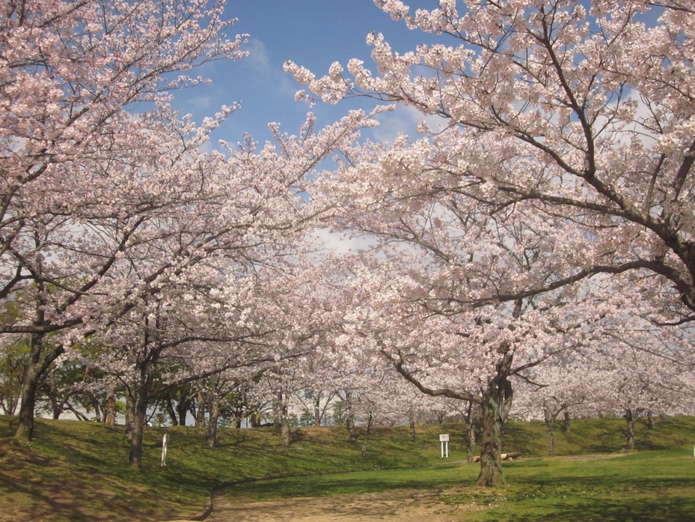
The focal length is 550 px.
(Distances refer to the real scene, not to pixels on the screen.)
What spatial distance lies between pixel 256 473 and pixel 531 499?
18.9 m

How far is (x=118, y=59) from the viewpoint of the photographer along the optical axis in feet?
32.4

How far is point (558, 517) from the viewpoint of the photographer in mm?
12539

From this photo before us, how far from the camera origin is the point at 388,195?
29.7ft

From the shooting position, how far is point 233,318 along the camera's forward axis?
51.9 ft

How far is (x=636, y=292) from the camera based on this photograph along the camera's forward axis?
40.9 ft

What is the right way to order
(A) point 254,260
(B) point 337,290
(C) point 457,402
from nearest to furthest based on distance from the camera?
(A) point 254,260, (B) point 337,290, (C) point 457,402

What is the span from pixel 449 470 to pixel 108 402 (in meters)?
26.9

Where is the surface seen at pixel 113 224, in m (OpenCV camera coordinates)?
(-4.64, -0.73, 10.86)

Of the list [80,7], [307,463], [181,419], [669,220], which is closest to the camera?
[669,220]

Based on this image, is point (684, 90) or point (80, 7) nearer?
point (684, 90)

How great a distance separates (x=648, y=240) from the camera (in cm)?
806

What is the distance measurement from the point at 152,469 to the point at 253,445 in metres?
18.0

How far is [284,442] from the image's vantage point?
1617 inches

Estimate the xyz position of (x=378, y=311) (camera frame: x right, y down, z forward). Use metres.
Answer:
(0.56, 0.91, 9.84)

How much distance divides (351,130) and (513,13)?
887cm

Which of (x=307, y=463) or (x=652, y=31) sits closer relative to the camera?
(x=652, y=31)

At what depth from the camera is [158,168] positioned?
13461mm

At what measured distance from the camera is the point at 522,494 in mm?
17234

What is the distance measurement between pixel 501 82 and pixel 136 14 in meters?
7.18

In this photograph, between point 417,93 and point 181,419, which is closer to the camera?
point 417,93

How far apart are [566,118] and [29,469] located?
49.4 feet

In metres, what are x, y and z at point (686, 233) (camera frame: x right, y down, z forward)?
(5.90, -0.48, 9.54)
